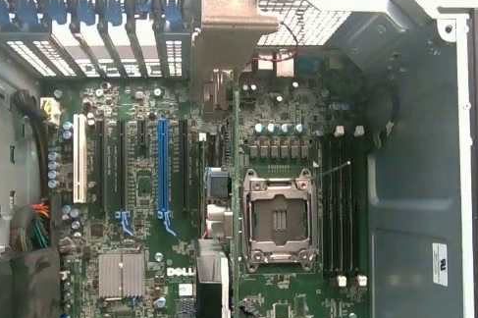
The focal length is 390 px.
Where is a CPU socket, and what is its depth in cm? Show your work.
Location: (279, 205)
Edges: (281, 179), (281, 262)
Span in pixels = 262 - 179 = 83 px
Physical span ~ 8.3 cm
Depth = focal length * physical span / span in pixels = 390 * 8.3 / 83 = 39.0 cm
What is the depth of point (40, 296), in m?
0.312
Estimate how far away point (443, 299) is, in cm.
27.6
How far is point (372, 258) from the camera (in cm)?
38.3
